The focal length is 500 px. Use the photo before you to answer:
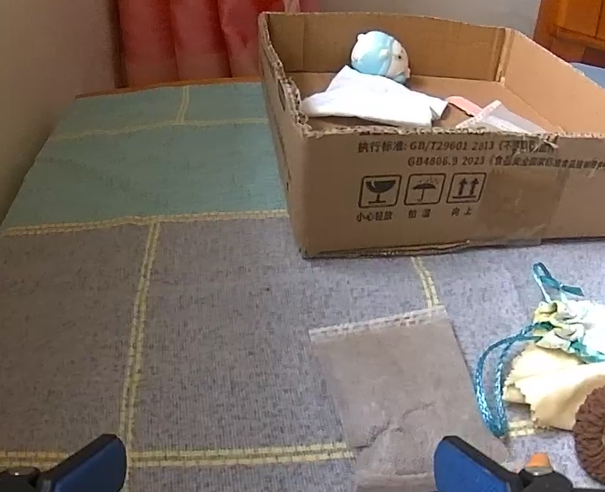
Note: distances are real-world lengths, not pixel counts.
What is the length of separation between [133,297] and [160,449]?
0.289ft

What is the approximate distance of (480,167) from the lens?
24.3 cm

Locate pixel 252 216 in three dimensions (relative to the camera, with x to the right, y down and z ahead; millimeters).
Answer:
(-30, -18, 297)

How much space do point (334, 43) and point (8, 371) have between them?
0.375 m

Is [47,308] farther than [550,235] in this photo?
No

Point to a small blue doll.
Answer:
(379,55)

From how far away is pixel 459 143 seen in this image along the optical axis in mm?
231

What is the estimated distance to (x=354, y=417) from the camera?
18.4 centimetres

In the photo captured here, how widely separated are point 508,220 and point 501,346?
8.0 centimetres

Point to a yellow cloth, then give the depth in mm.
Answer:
(566, 392), 179 mm

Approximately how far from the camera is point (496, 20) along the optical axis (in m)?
1.152

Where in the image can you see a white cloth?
[372, 99]

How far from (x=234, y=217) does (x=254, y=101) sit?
0.554 ft

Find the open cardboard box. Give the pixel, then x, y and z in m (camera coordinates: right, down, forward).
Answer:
(472, 189), at (0.089, -0.032, 0.252)

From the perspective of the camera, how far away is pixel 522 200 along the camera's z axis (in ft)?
0.861

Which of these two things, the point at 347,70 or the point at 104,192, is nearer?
the point at 104,192

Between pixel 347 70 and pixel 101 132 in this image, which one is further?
pixel 347 70

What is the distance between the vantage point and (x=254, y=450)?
0.603 feet

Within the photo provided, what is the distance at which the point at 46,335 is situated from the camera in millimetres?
222

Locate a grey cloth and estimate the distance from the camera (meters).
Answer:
[396,382], 0.192 meters

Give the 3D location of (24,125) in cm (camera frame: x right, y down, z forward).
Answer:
(-22.6, -10.8, 35.8)

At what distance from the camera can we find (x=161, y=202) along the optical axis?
30.6 cm
